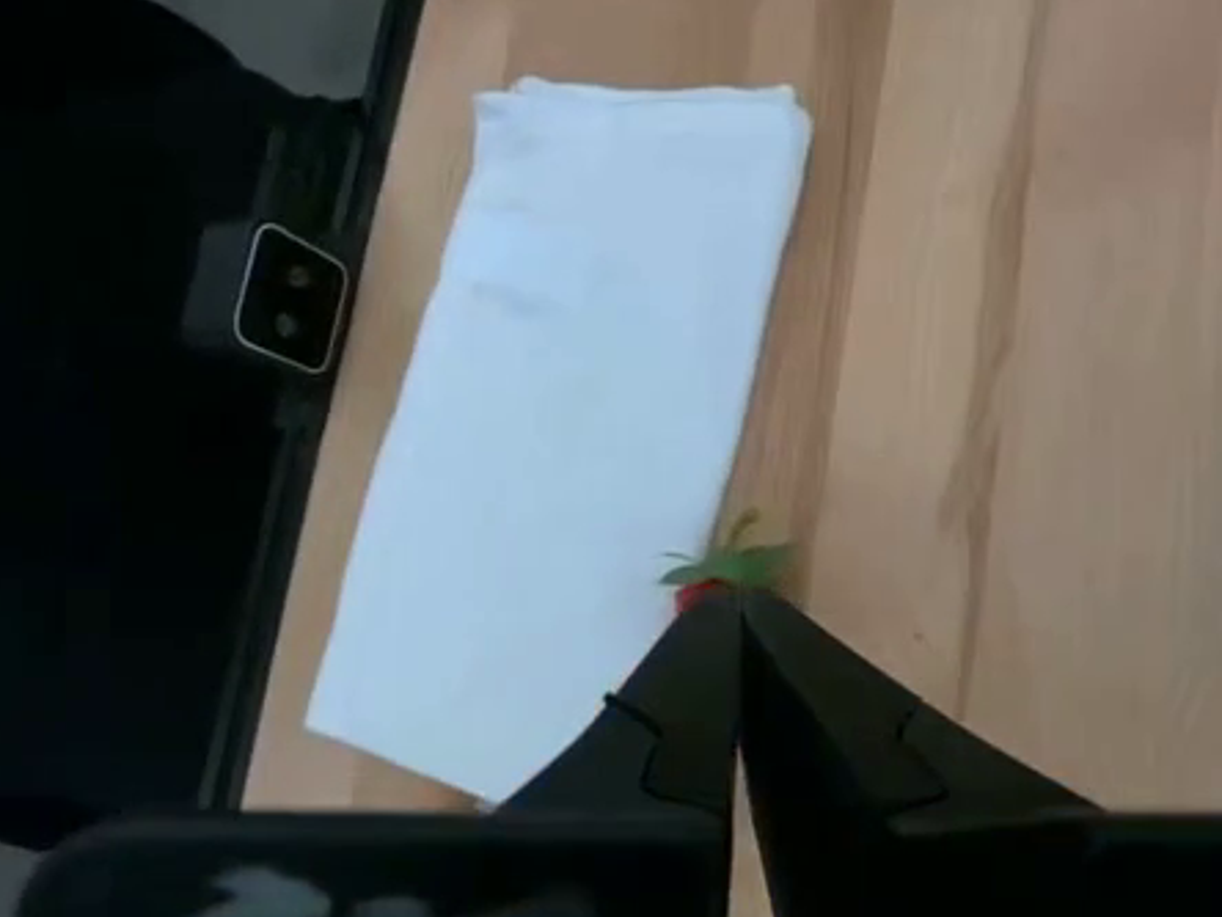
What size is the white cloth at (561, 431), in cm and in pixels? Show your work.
Real size ≈ 23.5 cm
Opposite edges: (462, 789), (656, 92)
Apparent size = √((656 − 462)² + (789 − 92)²) = 723 px
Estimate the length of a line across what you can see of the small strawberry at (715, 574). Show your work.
Real size ≈ 3.0 cm
Opposite edges: (676, 598), (763, 546)
Apparent size = √((763 − 676)² + (598 − 546)²) = 101 px
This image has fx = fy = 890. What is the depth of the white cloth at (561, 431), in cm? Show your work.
Distance from the camera = focal length × real size ÷ apparent size = 890 × 23.5 ÷ 723 = 28.9 cm
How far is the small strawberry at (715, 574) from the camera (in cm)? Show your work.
Distance from the camera = focal length × real size ÷ apparent size = 890 × 3.0 ÷ 101 = 26.4 cm
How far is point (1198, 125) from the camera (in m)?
0.252
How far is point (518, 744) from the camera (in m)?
0.276
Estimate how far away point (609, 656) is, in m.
0.272
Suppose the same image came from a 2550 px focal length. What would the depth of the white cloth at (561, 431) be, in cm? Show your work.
Distance from the camera = focal length × real size ÷ apparent size = 2550 × 23.5 ÷ 723 = 82.9 cm
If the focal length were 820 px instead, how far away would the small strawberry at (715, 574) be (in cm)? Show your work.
Distance from the camera = focal length × real size ÷ apparent size = 820 × 3.0 ÷ 101 = 24.4 cm
